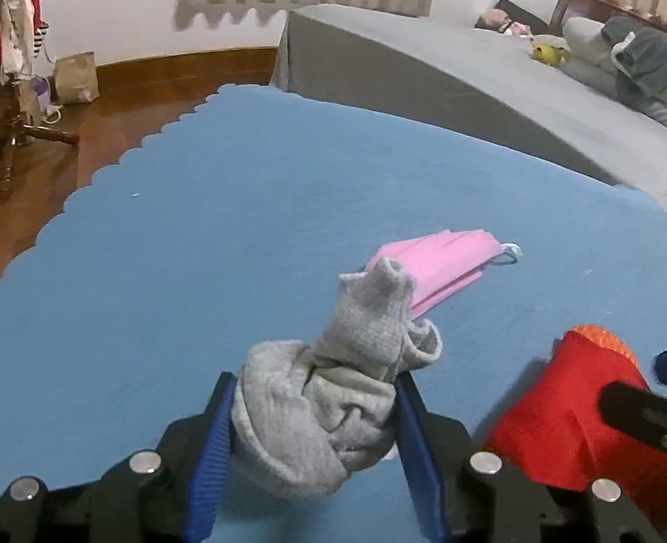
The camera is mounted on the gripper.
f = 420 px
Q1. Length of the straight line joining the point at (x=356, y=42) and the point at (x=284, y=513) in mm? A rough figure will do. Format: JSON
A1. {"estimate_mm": 1524}

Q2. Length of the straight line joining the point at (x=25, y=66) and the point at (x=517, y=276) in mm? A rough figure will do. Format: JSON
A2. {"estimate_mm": 1561}

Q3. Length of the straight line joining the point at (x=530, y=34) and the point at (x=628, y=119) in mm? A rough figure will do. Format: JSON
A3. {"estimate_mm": 1824}

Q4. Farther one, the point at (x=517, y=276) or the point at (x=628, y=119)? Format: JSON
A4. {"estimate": "point at (x=628, y=119)"}

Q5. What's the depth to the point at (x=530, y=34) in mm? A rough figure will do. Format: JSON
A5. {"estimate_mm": 2442}

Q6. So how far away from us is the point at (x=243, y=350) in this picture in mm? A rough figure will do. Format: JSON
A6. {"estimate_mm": 196}

